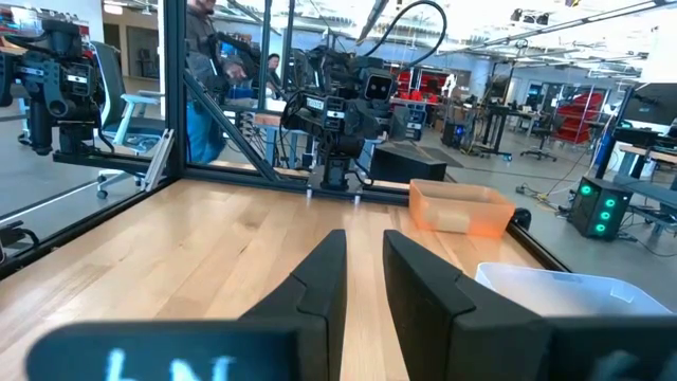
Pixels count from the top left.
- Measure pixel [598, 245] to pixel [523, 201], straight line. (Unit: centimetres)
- 78.3 centimetres
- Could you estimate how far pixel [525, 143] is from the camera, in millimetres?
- 4780 millimetres
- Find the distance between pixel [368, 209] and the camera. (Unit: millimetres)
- 724 millimetres
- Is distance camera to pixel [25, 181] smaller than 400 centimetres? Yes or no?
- yes
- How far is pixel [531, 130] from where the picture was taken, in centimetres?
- 472.8 centimetres
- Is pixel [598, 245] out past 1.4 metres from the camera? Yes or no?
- yes
